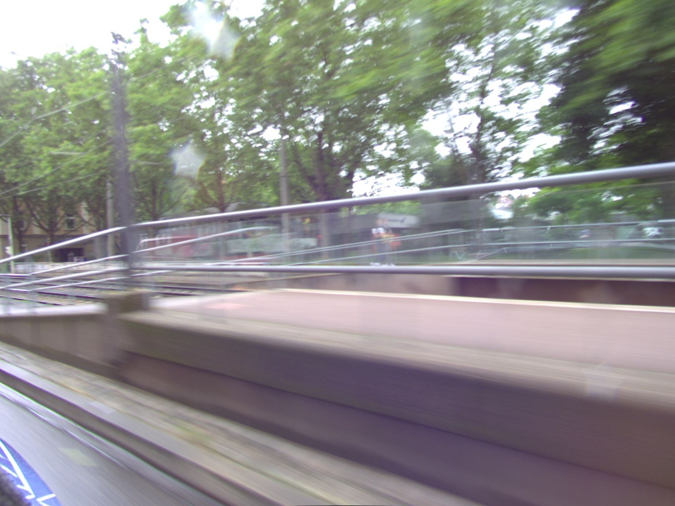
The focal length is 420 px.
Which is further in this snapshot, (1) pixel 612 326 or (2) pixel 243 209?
(2) pixel 243 209

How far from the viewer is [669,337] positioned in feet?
8.84

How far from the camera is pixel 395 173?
38.3 meters

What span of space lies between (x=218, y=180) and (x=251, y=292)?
15352mm

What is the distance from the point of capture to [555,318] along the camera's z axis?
3.60 meters

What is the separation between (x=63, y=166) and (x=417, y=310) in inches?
1262

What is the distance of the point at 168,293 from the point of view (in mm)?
18250

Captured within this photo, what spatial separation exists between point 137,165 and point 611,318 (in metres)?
24.2

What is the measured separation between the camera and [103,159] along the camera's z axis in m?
29.9

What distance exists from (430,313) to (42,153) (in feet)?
134

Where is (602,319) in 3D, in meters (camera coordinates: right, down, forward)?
(2.15, 0.53, 3.37)

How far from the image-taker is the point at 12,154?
1547 inches

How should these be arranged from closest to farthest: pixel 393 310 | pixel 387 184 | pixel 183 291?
pixel 393 310 → pixel 183 291 → pixel 387 184

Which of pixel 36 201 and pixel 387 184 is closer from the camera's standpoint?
pixel 387 184

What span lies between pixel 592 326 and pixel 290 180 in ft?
88.0

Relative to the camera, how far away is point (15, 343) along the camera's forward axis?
6.37m

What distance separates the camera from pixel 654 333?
280 centimetres

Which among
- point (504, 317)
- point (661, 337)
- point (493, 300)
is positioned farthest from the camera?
point (493, 300)

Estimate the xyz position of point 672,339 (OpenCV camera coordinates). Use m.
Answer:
(2.14, 0.54, 2.66)

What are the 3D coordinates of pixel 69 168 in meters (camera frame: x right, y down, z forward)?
(-17.95, -5.52, 28.53)

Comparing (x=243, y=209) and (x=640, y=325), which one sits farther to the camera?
(x=243, y=209)

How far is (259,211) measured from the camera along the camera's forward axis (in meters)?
37.7

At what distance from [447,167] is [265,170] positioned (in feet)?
55.1
